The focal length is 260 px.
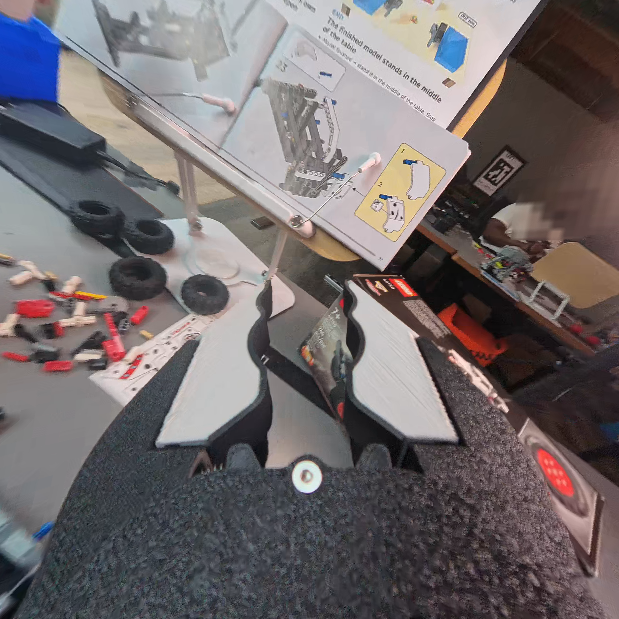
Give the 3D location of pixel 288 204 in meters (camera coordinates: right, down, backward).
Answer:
(-0.020, -0.100, -0.247)

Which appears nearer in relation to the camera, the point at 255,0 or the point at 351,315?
the point at 351,315

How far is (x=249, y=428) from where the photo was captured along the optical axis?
0.069 metres

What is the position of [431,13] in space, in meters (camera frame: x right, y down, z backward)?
(0.100, -0.242, -0.213)

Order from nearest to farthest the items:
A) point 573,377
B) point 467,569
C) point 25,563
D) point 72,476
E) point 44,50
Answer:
point 467,569
point 25,563
point 72,476
point 573,377
point 44,50

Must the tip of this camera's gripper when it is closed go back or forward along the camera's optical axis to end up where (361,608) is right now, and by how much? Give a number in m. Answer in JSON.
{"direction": "back", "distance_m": 0.115}

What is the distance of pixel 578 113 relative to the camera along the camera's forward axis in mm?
2441

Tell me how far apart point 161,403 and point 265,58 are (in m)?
0.296

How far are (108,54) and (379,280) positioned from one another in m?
0.338

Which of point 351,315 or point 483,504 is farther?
point 351,315

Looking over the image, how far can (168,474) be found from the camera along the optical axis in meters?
0.055

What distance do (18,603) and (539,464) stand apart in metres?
0.320

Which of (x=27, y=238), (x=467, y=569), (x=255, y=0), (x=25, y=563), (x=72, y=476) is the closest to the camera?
(x=467, y=569)

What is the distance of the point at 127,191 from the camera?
412 millimetres

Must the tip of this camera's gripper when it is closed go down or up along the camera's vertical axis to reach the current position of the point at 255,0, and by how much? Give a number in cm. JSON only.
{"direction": "up", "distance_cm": 25.2}

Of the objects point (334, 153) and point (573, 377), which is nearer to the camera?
point (334, 153)

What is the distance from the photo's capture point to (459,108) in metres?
0.222

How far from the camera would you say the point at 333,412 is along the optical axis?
30.8 centimetres

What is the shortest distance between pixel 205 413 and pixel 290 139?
0.826 feet

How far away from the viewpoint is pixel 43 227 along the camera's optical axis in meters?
0.301

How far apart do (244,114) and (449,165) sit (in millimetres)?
192

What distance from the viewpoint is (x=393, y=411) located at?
0.069m

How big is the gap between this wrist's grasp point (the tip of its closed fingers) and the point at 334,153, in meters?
0.156

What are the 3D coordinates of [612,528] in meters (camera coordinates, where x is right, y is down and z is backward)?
(0.420, 0.304, -0.360)

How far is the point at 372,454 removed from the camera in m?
0.059

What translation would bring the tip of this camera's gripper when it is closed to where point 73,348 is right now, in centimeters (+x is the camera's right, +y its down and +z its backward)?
(-21.4, 5.0, -8.3)

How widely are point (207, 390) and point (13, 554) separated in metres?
0.164
